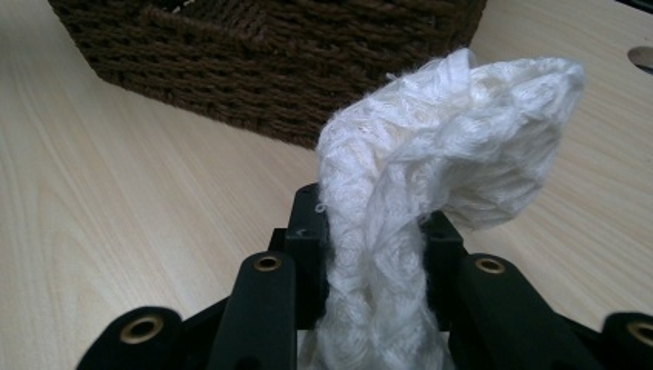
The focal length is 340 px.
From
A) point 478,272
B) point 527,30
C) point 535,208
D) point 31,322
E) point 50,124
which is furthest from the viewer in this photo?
point 527,30

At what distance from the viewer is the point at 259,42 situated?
0.174m

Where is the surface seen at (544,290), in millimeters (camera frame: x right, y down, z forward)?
(112, 54, 170)

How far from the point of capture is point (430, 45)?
0.485ft

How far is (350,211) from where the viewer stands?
84mm

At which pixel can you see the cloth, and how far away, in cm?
[453,131], 7.5 cm

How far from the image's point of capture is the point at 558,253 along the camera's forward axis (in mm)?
182

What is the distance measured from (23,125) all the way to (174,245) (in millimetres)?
162

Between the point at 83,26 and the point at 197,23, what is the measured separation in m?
0.102

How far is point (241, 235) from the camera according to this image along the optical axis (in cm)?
18.7

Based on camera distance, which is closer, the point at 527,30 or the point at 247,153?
the point at 247,153

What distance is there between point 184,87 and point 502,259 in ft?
0.731

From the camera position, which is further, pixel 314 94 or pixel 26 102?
pixel 26 102

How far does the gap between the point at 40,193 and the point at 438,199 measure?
235mm

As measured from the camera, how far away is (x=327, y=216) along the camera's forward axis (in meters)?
0.088

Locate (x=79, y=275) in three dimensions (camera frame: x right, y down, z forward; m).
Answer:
(-0.128, 0.047, 0.173)

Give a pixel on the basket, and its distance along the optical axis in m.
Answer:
(270, 62), 0.184 m

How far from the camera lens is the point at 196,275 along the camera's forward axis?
0.173 meters

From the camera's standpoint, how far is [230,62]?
0.638 ft
